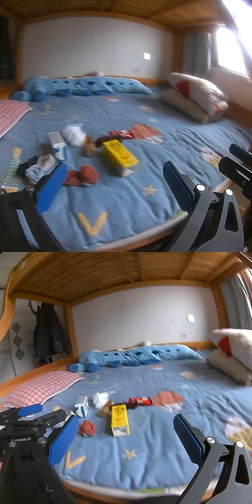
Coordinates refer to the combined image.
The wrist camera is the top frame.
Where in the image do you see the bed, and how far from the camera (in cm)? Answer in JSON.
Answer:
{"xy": [134, 204], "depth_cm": 23.3}

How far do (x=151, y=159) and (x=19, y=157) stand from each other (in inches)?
17.63

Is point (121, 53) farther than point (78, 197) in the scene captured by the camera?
Yes

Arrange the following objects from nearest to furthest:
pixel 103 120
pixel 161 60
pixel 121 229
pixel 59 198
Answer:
pixel 121 229 < pixel 59 198 < pixel 103 120 < pixel 161 60

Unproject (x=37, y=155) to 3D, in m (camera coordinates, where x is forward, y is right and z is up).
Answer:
(0.306, -0.291, -0.096)

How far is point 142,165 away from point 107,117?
0.391 metres

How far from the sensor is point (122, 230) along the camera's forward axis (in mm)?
174

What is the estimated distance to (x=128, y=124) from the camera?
598 millimetres

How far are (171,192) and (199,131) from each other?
45.0cm

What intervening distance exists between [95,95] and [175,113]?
29.00 inches

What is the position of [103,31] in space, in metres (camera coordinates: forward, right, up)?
(1.025, -0.223, 1.085)

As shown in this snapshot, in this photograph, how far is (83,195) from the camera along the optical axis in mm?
229

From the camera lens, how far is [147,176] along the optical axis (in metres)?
0.307

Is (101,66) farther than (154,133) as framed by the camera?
Yes

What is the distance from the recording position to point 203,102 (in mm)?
707

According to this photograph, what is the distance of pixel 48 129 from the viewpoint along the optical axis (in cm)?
46.5

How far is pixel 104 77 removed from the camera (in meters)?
1.131

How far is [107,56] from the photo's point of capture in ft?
3.897
